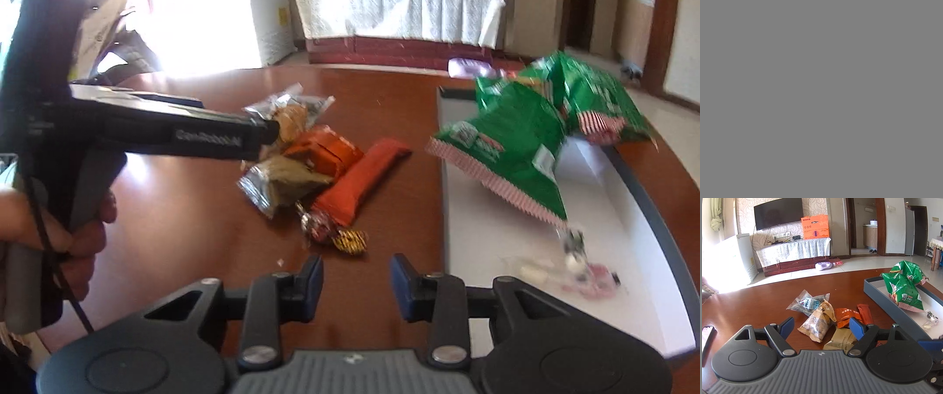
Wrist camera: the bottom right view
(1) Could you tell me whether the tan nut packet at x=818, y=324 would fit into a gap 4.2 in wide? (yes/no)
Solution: Yes
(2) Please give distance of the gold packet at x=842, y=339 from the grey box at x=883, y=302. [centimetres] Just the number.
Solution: 15.0
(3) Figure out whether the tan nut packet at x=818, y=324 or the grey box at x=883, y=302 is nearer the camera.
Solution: tan nut packet
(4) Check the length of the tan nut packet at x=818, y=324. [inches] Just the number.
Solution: 2.9
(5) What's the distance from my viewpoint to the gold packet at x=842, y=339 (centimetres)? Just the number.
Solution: 16.9
